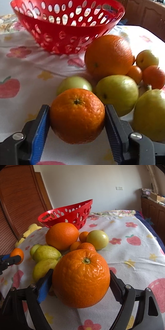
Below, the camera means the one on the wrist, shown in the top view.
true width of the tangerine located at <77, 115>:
4.1 cm
